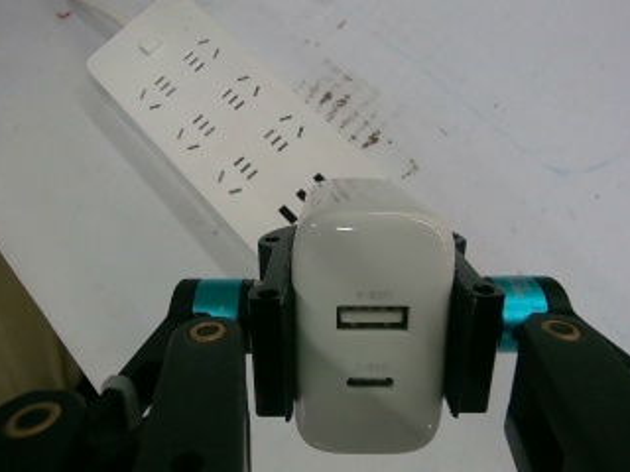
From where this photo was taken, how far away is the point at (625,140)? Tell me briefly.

10.5 inches.

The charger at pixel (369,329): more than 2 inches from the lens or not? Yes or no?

yes

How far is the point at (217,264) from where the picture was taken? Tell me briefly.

Looks like 10.9 inches.

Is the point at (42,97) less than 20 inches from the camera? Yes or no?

yes

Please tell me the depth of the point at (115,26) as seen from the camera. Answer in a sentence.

It's 13.2 inches away.

